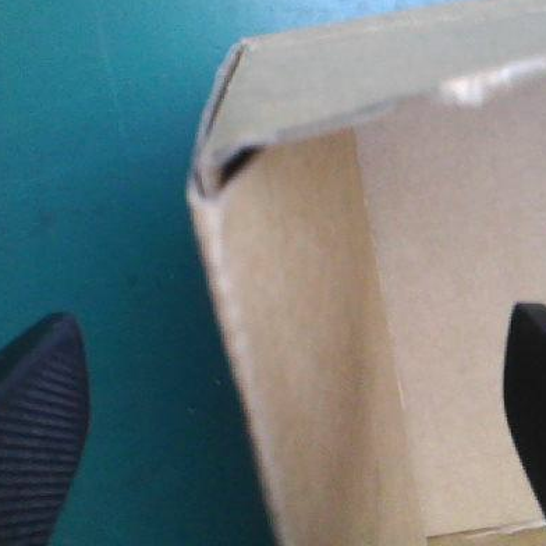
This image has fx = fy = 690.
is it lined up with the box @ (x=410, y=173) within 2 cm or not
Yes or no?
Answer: no
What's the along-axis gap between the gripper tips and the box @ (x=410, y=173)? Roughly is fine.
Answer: Something like 0.11 m.
